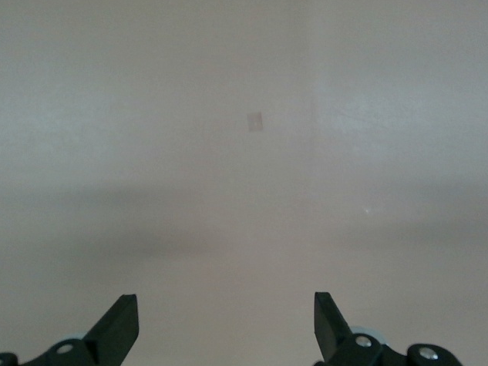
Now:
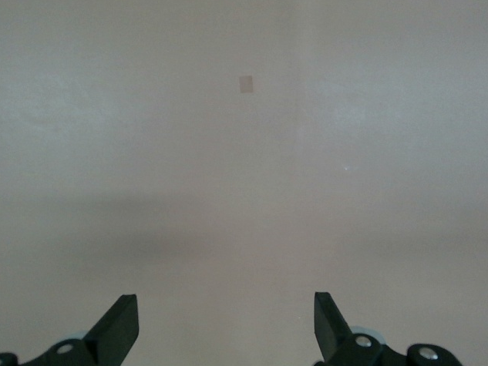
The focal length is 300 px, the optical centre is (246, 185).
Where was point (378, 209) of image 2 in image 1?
[403, 254]
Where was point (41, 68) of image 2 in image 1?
[25, 111]
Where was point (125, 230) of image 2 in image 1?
[123, 286]
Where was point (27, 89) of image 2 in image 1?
[9, 135]
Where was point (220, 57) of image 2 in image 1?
[226, 93]
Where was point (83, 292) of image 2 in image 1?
hidden
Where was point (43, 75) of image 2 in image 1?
[27, 118]
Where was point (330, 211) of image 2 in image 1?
[351, 258]
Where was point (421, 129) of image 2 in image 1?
[449, 165]
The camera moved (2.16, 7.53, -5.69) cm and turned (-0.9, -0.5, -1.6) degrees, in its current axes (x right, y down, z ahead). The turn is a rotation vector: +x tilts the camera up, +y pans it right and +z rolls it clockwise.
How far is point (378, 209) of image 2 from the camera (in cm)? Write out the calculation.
Same point in image 1: (403, 254)
Lens distortion: small
With the camera's turn undone = (403, 254) rotated by (0.9, 0.5, 1.6) degrees = (404, 254)
Parallax in y = 254 - 209 = 45 px
Pixels from centre = 254 - 185 = 69 px
Depth = (focal length * move down - pixels from centre * move ahead) / parallax = (300 * 7.53 - 69 * (-5.69)) / 45 = (2259 - (-392.61)) / 45 = 2651.61 / 45 = 58.9 cm
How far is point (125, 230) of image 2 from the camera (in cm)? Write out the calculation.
Same point in image 1: (123, 286)
Lens distortion: small
With the camera's turn undone = (123, 286) rotated by (0.9, 0.5, 1.6) degrees = (124, 277)
Parallax in y = 277 - 230 = 47 px
Pixels from centre = 277 - 185 = 92 px
Depth = (focal length * move down - pixels from centre * move ahead) / parallax = (300 * 7.53 - 92 * (-5.69)) / 47 = (2259 - (-523.48)) / 47 = 2782.48 / 47 = 59.2 cm
